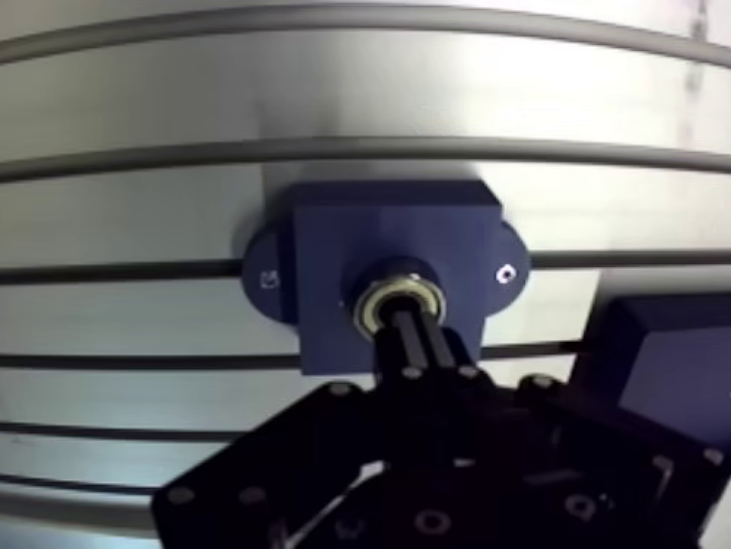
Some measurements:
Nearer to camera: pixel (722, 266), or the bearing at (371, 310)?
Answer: The bearing at (371, 310).
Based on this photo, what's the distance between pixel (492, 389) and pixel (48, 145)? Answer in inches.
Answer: 7 inches.
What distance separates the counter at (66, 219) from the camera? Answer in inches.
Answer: 8 inches.
